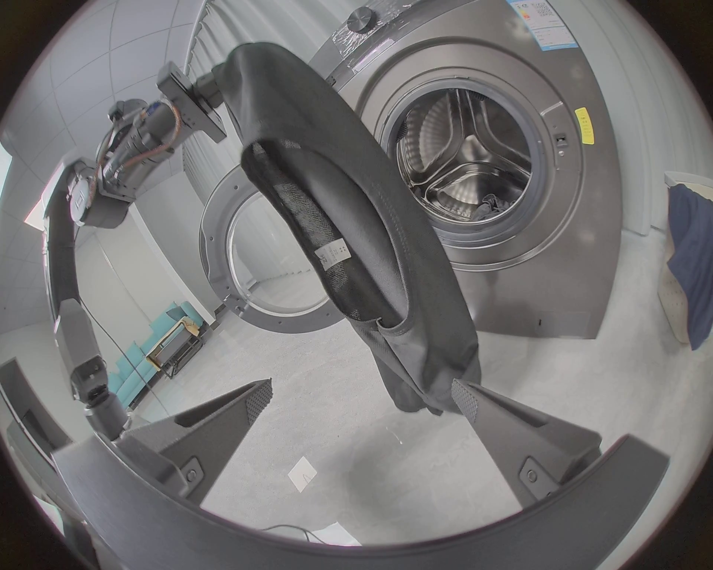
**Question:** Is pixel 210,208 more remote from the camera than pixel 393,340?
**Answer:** yes

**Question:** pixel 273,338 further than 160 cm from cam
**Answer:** no

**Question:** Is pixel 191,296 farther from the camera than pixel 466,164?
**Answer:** yes

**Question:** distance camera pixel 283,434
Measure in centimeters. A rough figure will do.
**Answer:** 54 cm

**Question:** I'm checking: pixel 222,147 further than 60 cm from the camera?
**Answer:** yes

